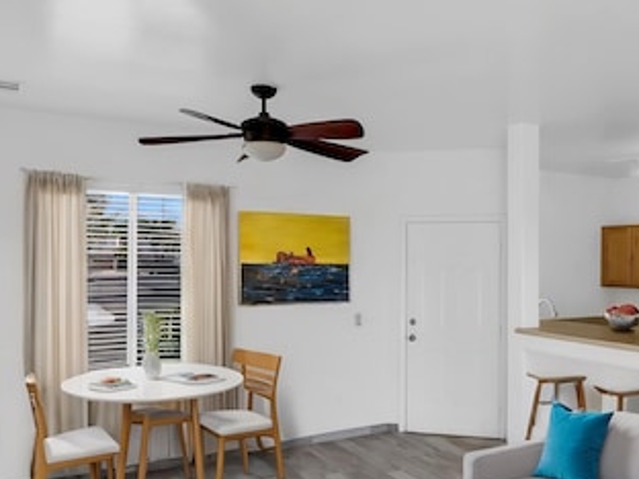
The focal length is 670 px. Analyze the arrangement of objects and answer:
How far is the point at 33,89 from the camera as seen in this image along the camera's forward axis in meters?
4.36

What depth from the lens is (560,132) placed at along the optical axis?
501 cm

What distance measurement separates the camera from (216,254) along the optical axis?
5.35 meters

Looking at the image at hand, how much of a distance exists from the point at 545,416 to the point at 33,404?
3.47m

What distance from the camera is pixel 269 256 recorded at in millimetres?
5640

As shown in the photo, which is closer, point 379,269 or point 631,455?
point 631,455

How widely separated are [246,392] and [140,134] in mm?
2121

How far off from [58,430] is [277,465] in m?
1.50

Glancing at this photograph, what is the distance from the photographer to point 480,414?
19.2 feet

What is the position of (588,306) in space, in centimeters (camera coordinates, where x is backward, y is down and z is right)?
(-718, 75, 306)

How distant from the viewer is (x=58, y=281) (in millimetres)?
4918

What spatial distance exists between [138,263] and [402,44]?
2896mm

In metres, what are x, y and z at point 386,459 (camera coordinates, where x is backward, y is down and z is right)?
(-5.25, 1.76, 0.54)

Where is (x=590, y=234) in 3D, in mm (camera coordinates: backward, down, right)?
(-7214, -63, 3087)

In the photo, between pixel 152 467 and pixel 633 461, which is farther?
pixel 152 467

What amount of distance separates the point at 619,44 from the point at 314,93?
71.3 inches

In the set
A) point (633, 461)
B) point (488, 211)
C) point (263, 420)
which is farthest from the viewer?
point (488, 211)

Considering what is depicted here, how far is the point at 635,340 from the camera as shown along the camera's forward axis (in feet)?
13.5

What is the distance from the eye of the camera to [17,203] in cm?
491

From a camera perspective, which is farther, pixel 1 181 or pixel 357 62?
pixel 1 181

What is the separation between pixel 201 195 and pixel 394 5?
9.53ft

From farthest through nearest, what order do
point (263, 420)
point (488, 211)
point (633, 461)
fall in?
point (488, 211) → point (263, 420) → point (633, 461)

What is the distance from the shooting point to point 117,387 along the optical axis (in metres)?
4.43
